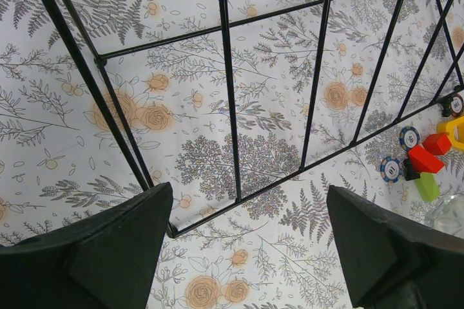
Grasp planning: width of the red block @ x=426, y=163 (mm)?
Looks like 33 millimetres.
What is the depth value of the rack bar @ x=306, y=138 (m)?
0.332 metres or so.
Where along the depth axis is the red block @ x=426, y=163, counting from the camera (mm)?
It's 410 millimetres away.
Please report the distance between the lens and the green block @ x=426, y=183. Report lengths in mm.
The camera is 422 millimetres from the green block @ x=426, y=183.
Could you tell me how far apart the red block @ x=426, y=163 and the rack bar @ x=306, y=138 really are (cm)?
Straight line: 21.2 centimetres.
